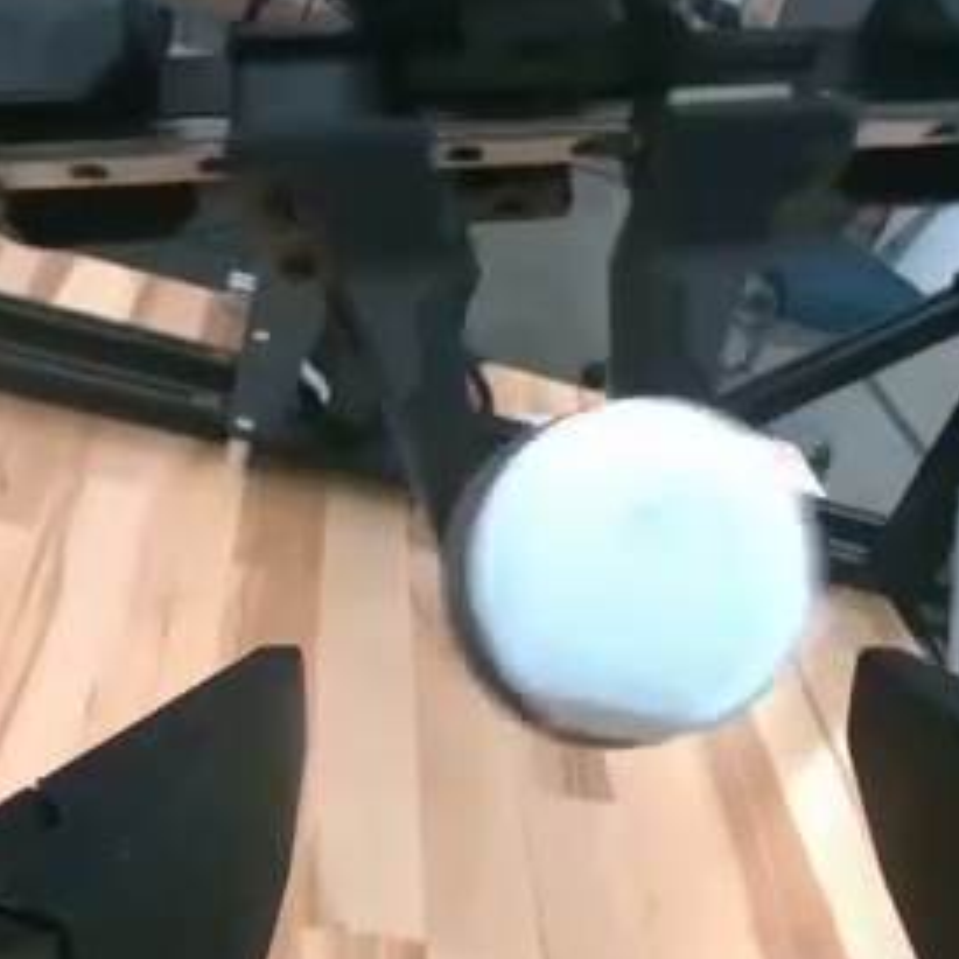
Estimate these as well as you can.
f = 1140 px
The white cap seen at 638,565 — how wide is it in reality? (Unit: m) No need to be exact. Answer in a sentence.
Side to side, the width of the white cap seen at 638,565 is about 0.03 metres.
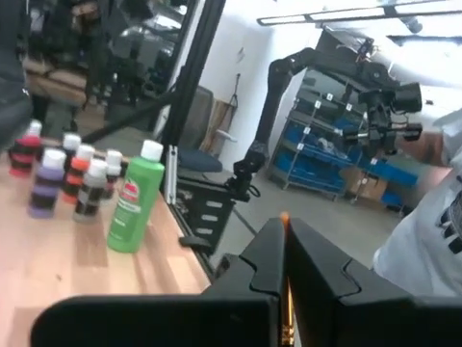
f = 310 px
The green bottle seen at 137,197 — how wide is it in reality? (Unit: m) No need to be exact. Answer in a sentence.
Side to side, the width of the green bottle seen at 137,197 is about 0.05 metres.
